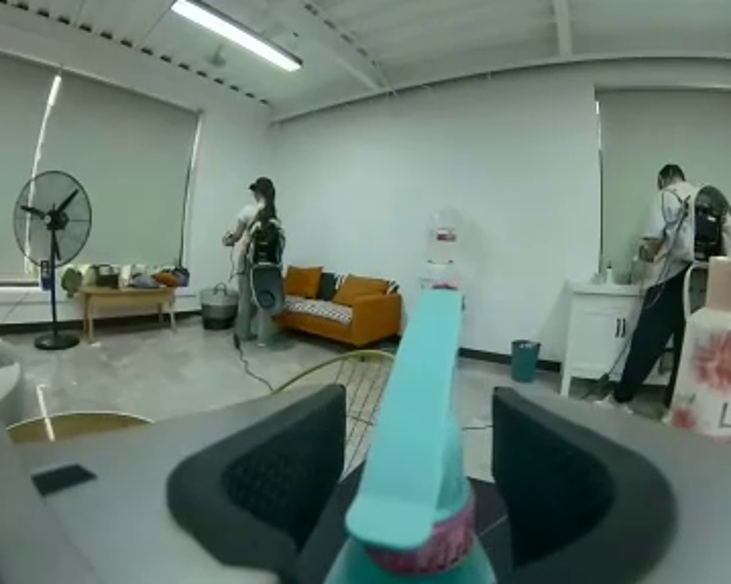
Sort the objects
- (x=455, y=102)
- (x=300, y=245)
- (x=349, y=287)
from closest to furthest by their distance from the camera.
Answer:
(x=455, y=102) → (x=349, y=287) → (x=300, y=245)

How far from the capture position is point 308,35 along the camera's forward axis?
1.985m

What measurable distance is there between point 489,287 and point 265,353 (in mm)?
2003

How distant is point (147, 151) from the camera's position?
3.046 metres

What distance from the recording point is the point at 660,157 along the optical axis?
1.565 meters

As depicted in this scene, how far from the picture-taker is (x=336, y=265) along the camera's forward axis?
3.485m

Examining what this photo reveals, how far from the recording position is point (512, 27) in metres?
1.703

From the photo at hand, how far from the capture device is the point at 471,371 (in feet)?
7.806

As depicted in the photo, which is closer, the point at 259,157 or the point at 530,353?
the point at 530,353

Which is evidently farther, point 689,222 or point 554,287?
point 554,287

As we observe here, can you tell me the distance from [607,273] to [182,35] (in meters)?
4.264

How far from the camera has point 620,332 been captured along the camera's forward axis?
5.173ft

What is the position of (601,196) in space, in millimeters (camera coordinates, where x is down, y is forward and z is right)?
(-717, 1892, 1850)

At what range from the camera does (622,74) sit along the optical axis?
1.568 m

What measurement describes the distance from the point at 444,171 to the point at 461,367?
1763 mm

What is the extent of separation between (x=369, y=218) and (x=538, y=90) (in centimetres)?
207.0

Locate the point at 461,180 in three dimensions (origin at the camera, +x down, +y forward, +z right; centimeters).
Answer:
(-100.4, 253.8, 84.7)

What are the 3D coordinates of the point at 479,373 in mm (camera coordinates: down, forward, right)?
(670, 2330, 884)

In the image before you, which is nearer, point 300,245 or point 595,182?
point 595,182

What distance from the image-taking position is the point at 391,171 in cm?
295.7

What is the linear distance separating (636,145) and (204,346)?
4.072 m

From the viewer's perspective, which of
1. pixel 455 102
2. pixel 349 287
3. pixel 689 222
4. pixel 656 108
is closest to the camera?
pixel 689 222

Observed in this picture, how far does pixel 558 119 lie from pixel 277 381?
9.878 feet
